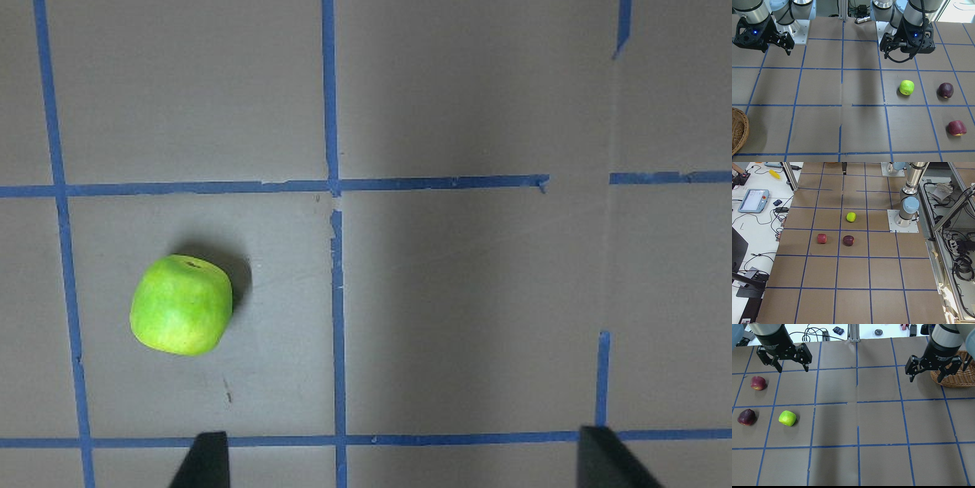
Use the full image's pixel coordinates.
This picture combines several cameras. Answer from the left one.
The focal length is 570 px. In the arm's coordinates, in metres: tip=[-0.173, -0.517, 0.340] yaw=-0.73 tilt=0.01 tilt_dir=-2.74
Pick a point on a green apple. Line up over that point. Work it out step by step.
Green apple: pixel (180, 305)
Where the gripper would land: (374, 250)
Offset right in the image: about -0.151 m
Offset up in the image: about -0.029 m
Image right, in the arm's axes = (cos(yaw), sin(yaw)) = (cos(-0.73), sin(-0.73)) = (0.745, -0.667)
Image up, in the arm's axes = (-sin(yaw), cos(yaw)) = (0.667, 0.745)
Move = offset right * image right + offset up * image up = -0.151 * (0.745, -0.667) + (-0.029) * (0.667, 0.745) = (-0.132, 0.079) m
Target = tip + move = (-0.173, -0.517) + (-0.132, 0.079) = (-0.305, -0.438) m
Length of the move = sqrt((-0.132)^2 + 0.079^2) = 0.154 m
Already lined up (within 0.02 m)? 0.154 >= 0.02, so no
